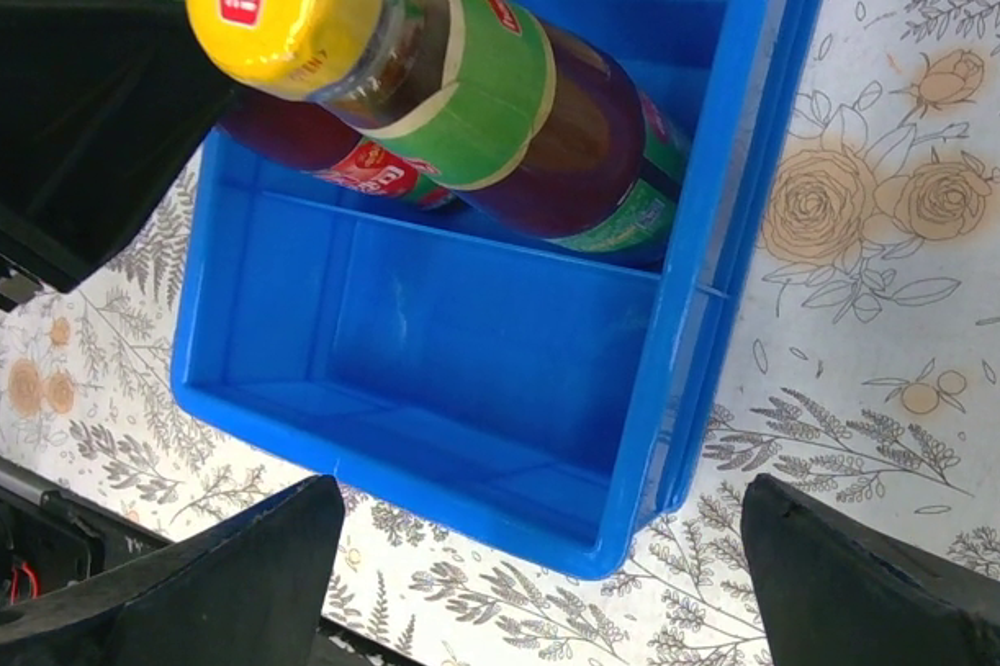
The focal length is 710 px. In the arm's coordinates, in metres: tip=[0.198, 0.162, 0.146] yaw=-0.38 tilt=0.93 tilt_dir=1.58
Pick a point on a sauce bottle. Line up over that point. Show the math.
Sauce bottle: pixel (485, 94)
Going straight down, the gripper lands at: (630, 459)
Error right in the image ≈ -0.004 m
Error up in the image ≈ 0.078 m
Image right, in the arm's axes = (cos(yaw), sin(yaw)) = (cos(-0.38), sin(-0.38)) = (0.929, -0.371)
Image up, in the arm's axes = (-sin(yaw), cos(yaw)) = (0.371, 0.929)
Move = error right × image right + error up × image up = -0.004 × (0.929, -0.371) + 0.078 × (0.371, 0.929) = (0.025, 0.074) m
Target = tip + move = (0.198, 0.162) + (0.025, 0.074) = (0.223, 0.236) m
Length of the move = √(0.025² + 0.074²) = 0.078 m
Lined up before the move (within 0.02 m)? 0.078 ≥ 0.02, so no
